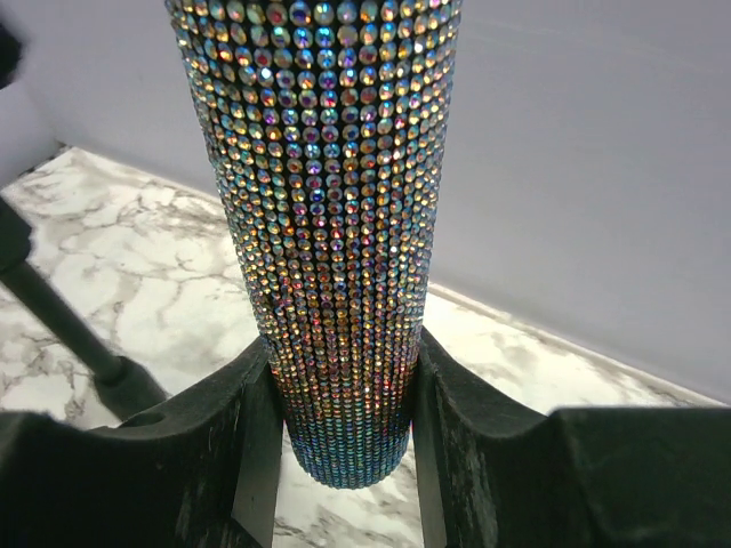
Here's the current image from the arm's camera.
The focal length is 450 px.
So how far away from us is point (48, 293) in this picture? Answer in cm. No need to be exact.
~15 cm

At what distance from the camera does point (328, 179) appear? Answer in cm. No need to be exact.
~7 cm

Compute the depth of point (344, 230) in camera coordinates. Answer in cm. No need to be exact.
~7 cm

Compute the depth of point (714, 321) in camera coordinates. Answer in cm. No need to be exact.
~33 cm

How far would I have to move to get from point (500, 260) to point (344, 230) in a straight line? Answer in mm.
~340 mm

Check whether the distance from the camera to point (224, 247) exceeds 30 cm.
Yes

